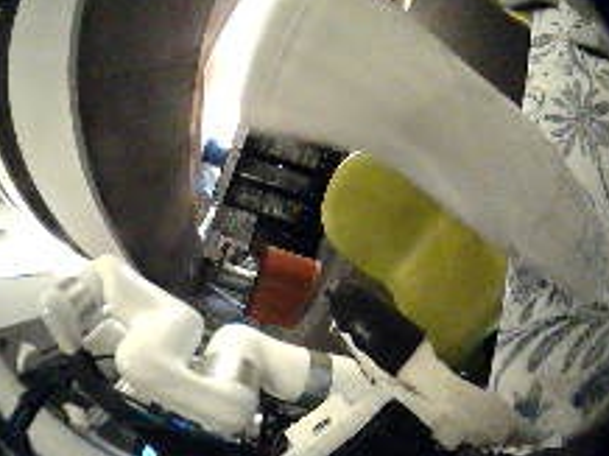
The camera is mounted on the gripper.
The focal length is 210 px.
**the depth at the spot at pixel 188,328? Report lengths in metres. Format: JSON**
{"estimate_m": 0.26}

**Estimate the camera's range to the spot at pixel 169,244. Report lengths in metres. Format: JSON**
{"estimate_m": 2.97}

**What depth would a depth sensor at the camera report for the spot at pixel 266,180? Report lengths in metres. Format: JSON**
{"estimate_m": 3.63}

